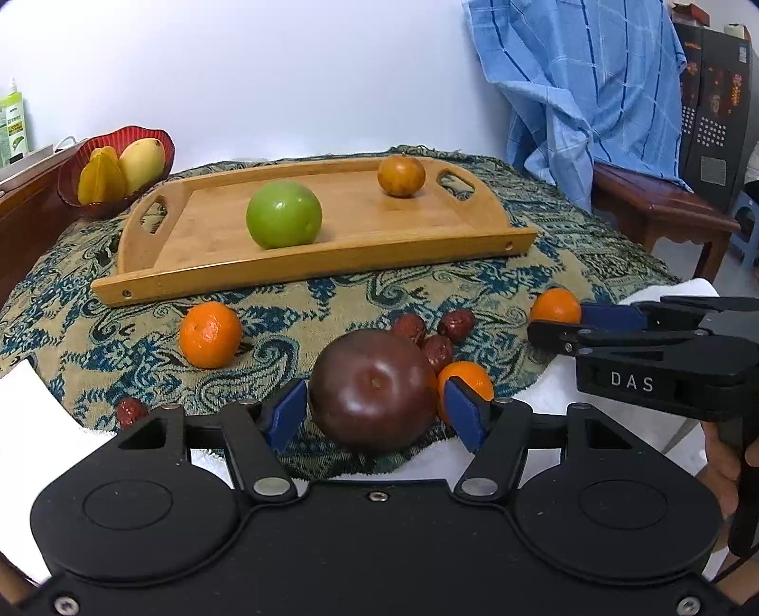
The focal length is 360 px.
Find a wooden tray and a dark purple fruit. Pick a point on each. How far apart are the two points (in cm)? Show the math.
Wooden tray: pixel (303, 272), depth ≈ 26.1 cm
Dark purple fruit: pixel (374, 390), depth ≈ 15.0 cm
Gap in the image plane ≈ 8.0 cm
Depth gap = 26.1 - 15.0 = 11.1 cm
Total distance = sqrt(gap in the image plane^2 + depth gap^2) = sqrt(8.0^2 + 11.1^2) = 13.7 cm
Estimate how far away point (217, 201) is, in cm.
38.3
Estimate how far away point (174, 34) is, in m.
0.484
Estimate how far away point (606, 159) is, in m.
0.693
